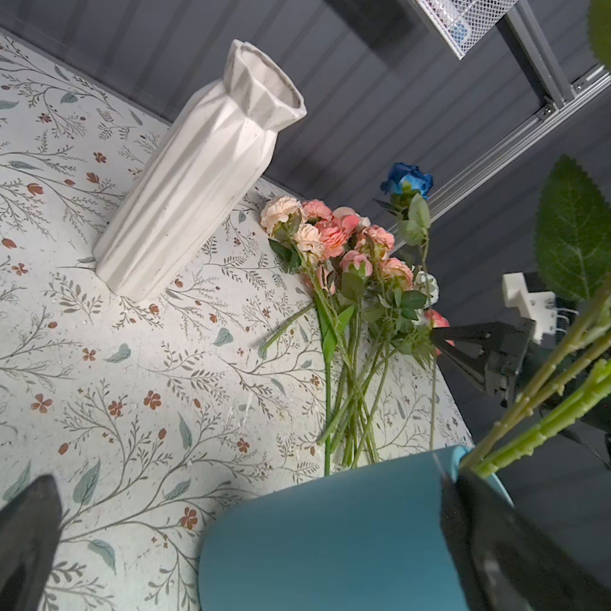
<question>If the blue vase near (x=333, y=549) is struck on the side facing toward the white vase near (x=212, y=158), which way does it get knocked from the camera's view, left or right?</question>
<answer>Right</answer>
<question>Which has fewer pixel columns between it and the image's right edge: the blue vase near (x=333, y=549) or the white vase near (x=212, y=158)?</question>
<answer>The blue vase</answer>
